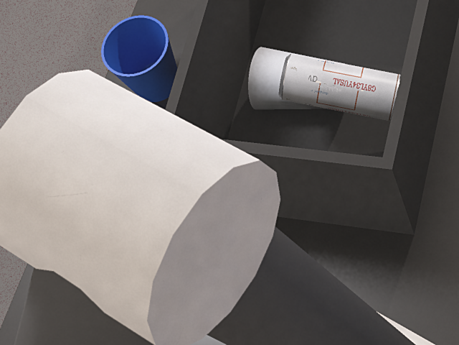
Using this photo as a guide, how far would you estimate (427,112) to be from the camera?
54.11 inches

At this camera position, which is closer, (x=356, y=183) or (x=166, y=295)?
(x=166, y=295)

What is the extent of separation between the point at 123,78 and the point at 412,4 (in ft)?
1.20

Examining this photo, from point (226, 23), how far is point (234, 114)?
0.12 m

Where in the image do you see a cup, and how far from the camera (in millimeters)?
(139, 54), 1560 millimeters

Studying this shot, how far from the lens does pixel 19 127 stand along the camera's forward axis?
0.61m

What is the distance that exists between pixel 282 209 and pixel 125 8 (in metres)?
1.29

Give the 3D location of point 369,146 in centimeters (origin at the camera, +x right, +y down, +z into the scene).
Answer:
(16.4, -3.0, 144.5)

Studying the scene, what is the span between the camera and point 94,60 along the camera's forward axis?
101.24 inches

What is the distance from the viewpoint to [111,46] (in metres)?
1.52

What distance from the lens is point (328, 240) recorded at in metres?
1.41

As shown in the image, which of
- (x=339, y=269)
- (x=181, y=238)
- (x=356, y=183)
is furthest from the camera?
(x=339, y=269)

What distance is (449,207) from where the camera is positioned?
138.9 centimetres

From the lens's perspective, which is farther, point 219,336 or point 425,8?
point 425,8

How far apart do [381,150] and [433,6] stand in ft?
0.62

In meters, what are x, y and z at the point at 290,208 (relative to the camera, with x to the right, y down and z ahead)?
(0.070, 0.040, 1.405)

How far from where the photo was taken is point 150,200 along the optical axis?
57.7 cm

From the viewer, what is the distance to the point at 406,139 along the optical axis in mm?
1287
